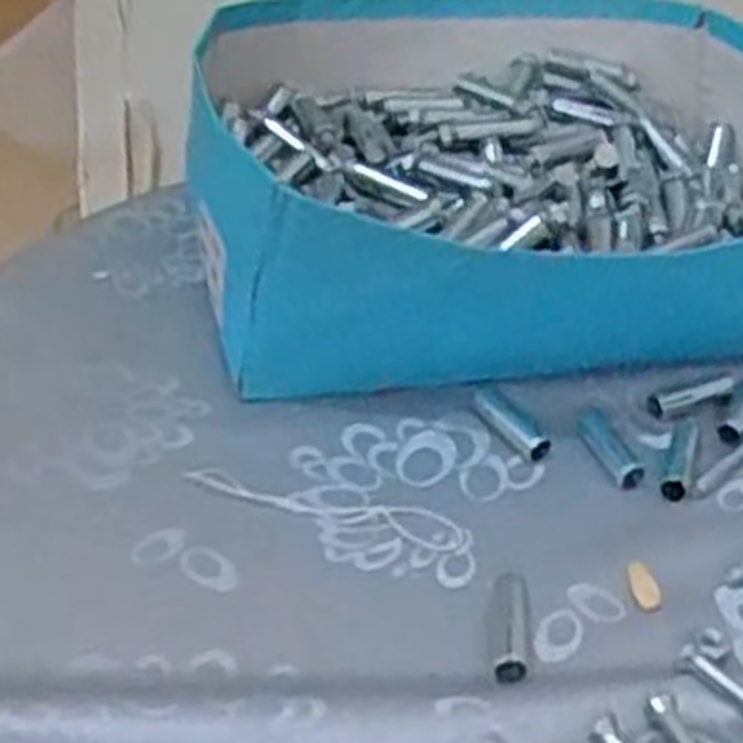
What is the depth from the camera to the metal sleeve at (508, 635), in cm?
45.6
